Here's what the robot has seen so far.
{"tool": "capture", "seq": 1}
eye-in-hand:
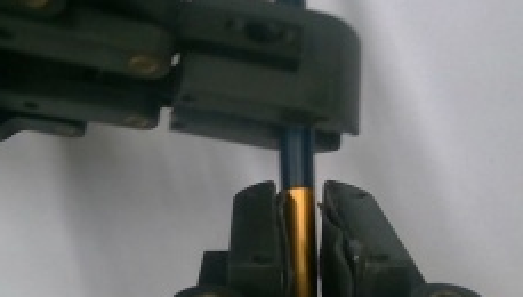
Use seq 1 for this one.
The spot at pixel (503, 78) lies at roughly 15.2 centimetres from the camera.
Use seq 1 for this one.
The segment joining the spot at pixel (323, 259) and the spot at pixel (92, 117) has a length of 6.7 centimetres.
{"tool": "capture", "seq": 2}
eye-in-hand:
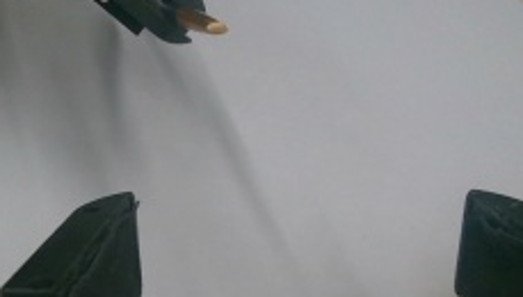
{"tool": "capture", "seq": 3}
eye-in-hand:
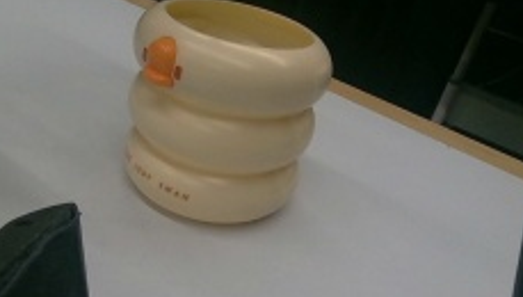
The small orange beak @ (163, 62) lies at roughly 22.6 centimetres from the camera.
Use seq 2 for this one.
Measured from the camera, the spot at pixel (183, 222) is 23.2 centimetres away.
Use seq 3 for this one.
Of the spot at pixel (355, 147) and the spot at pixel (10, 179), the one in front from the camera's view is the spot at pixel (10, 179).
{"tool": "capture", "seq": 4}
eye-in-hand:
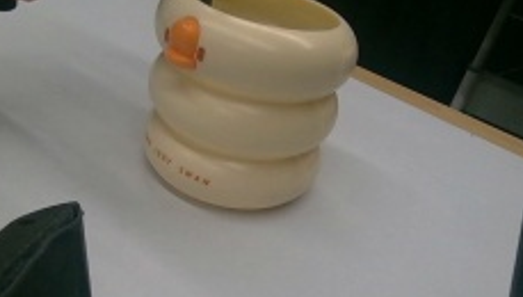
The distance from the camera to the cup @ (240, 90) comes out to 22.7 centimetres.
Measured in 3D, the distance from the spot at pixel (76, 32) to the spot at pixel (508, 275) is 37.1 centimetres.
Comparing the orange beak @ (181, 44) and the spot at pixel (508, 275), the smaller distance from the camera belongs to the orange beak @ (181, 44).
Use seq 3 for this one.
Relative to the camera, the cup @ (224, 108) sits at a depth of 23.2 centimetres.
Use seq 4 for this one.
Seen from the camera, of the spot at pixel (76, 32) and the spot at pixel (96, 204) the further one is the spot at pixel (76, 32).
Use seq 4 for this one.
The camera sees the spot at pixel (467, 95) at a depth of 168.8 centimetres.
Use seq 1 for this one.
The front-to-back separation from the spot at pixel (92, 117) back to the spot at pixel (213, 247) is 4.1 centimetres.
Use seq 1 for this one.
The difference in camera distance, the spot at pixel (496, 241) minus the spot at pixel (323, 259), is 6.0 centimetres.
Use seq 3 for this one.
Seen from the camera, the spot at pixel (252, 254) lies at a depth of 25.6 centimetres.
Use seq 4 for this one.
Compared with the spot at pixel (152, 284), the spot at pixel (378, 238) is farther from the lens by 6.7 centimetres.
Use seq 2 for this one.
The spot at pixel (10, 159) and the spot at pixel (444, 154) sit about 24.0 centimetres from each other.
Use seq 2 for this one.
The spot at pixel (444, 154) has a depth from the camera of 30.4 centimetres.
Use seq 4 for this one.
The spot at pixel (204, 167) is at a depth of 24.9 centimetres.
